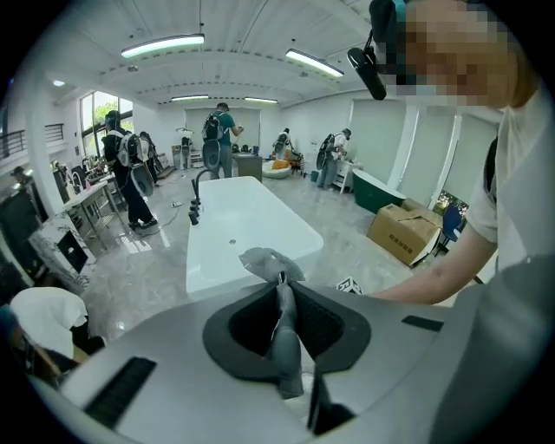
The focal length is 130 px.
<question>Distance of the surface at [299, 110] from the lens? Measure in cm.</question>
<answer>It's 427.0cm away.</answer>
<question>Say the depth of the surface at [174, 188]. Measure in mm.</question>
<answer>Close to 2738mm.</answer>
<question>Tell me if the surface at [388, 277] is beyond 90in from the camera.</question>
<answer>no</answer>
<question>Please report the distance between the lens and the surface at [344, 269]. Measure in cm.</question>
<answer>About 125.1cm from the camera.</answer>
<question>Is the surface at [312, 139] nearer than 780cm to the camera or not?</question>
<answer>yes</answer>
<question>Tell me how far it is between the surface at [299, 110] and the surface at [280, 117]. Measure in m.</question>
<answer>It's about 1.251m.</answer>
